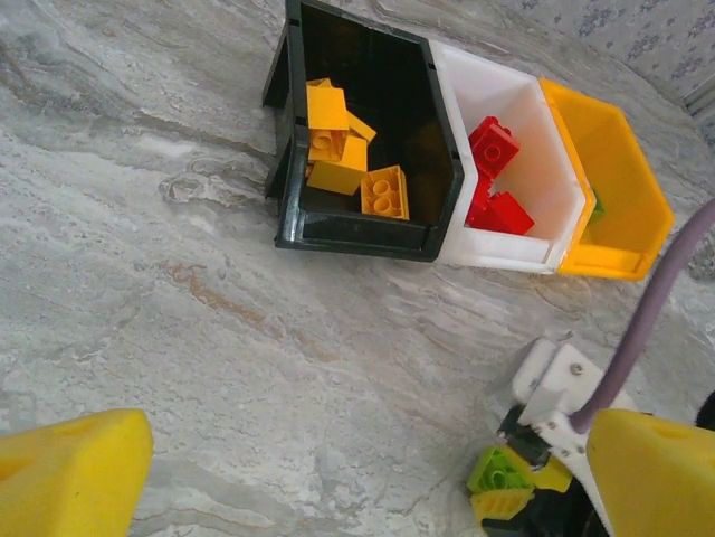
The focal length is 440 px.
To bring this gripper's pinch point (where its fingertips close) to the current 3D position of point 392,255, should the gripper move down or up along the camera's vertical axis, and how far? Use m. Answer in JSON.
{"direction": "up", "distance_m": 0.045}

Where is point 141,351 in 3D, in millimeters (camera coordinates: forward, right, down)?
(242, -123, 46)

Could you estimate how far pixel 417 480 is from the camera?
276mm

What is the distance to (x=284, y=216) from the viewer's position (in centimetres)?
26.8

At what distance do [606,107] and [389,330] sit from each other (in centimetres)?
33.9

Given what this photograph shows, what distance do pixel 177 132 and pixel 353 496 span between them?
27.0 centimetres

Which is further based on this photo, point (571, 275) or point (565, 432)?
point (571, 275)

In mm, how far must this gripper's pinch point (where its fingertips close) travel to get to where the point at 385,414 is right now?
203

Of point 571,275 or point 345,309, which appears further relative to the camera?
point 571,275

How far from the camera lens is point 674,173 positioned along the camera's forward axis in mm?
630

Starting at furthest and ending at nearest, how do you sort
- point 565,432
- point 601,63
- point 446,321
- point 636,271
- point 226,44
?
point 601,63
point 636,271
point 226,44
point 446,321
point 565,432

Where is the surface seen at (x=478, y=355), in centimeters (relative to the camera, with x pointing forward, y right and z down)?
(33.9, 9.0, 6.6)

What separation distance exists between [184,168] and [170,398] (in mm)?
156

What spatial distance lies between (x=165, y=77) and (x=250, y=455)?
0.912ft

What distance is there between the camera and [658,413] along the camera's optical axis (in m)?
0.395

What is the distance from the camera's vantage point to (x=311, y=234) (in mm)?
281

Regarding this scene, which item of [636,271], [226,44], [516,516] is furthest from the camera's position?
[636,271]

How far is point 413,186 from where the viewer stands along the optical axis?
1.129ft

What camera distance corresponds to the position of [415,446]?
285 mm

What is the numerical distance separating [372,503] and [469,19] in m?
0.579

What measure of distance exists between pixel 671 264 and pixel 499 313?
19.5cm

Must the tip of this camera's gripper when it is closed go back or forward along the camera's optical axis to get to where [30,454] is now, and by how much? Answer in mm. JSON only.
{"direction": "back", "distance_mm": 23}

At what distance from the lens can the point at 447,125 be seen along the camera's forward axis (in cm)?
31.8

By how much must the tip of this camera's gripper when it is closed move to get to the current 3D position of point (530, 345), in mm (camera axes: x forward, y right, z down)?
(124, 81, 3)

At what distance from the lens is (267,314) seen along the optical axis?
282 mm

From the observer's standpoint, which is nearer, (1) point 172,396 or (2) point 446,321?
(1) point 172,396

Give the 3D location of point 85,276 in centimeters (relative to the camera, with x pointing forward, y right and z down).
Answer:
(24.7, -15.8, 0.4)
